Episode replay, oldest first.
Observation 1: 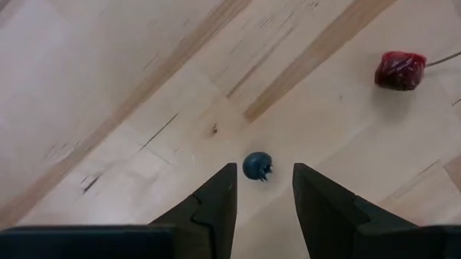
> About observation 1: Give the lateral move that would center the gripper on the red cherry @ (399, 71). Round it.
6 cm to the right
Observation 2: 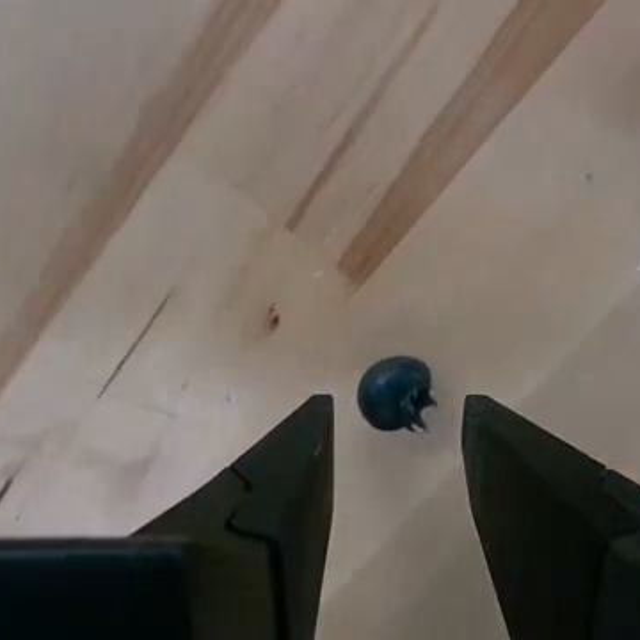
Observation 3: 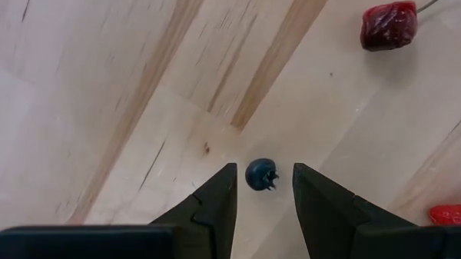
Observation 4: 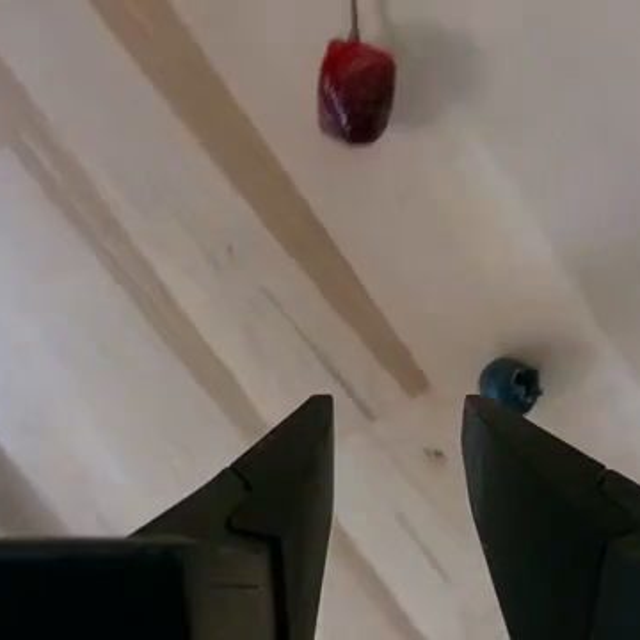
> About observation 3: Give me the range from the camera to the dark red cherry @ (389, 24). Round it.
9 cm
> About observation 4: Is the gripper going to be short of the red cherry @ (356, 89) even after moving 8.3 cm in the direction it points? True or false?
false
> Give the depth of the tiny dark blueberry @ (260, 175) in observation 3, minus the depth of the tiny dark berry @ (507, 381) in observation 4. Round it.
-3 cm
